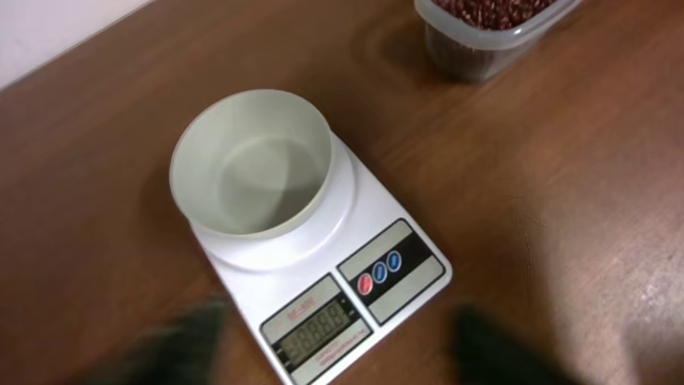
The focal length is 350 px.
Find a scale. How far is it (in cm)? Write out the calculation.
Location: (328, 281)
Edges: (197, 119), (380, 339)
Apparent size = √((380 - 197)² + (339 - 119)²) = 286 px
Real size ≈ 21.7 cm
Distance = focal length × real size / apparent size = 350 × 21.7 / 286 = 26.6 cm
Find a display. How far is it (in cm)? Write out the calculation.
Location: (328, 321)
Edges: (287, 354), (343, 310)
Apparent size = √((343 - 287)² + (354 - 310)²) = 71 px
Real size ≈ 5.2 cm
Distance = focal length × real size / apparent size = 350 × 5.2 / 71 = 25.6 cm
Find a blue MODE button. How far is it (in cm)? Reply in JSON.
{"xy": [395, 257], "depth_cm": 27.4}
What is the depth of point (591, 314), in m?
0.260
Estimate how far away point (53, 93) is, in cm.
42.5
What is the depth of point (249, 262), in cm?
26.8
